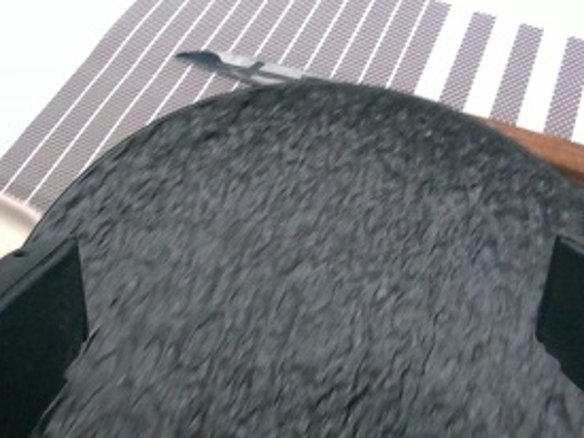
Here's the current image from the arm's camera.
- What's nearer the camera in this picture, the surface at <574, 434> or the surface at <260, 207>?
- The surface at <574, 434>, I think.
- Find the distance between the surface at <580, 228> and the camera. A rough figure will do.
- I'd say 16 cm.
- The surface at <96, 124> vs the surface at <410, 390>: is the first one farther from the camera? Reply YES or NO.
- YES
- what is distance of the surface at <338, 339> to the camera
A rough figure will do.
- Depth: 15 cm.
- how far is the surface at <96, 124> from the surface at <410, 390> in real life
A rough figure will do.
- About 17 cm apart.
- Depth reading at the surface at <455, 392>? A rough figure will do.
- It's about 14 cm away.
- Give the 3D distance separating the surface at <455, 392> and the surface at <574, 434>. A rough figure will do.
- That's roughly 3 cm.
